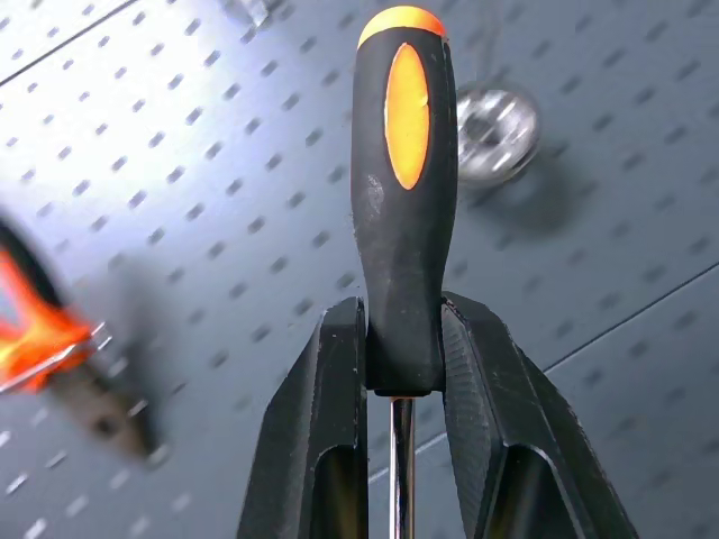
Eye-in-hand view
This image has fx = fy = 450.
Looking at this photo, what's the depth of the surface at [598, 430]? Roughly 21.2 cm.
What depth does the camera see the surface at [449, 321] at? Roughly 8.7 cm.
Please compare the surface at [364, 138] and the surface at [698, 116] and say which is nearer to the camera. The surface at [364, 138].
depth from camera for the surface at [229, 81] Roughly 26.3 cm.
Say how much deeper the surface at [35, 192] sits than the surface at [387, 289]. Roughly 17.4 cm.
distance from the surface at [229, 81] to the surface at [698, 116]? Roughly 25.9 cm.
